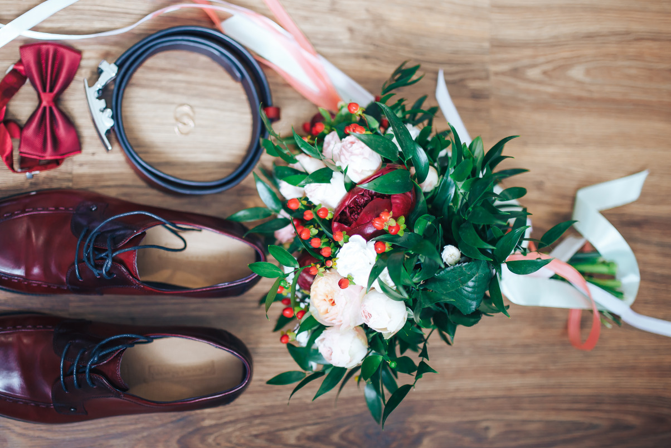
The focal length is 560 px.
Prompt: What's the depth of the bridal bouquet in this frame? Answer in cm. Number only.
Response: 38.9

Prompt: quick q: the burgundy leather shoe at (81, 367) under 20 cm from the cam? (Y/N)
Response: N.

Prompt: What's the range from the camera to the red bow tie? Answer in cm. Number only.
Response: 52.6

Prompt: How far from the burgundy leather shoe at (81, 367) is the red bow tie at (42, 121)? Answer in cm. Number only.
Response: 22.9

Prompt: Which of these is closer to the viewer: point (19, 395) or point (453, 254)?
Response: point (453, 254)

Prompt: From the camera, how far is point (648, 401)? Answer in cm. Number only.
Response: 63.7

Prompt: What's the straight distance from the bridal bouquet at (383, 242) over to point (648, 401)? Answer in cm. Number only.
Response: 46.4

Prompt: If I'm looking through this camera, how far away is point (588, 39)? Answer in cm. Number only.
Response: 63.0

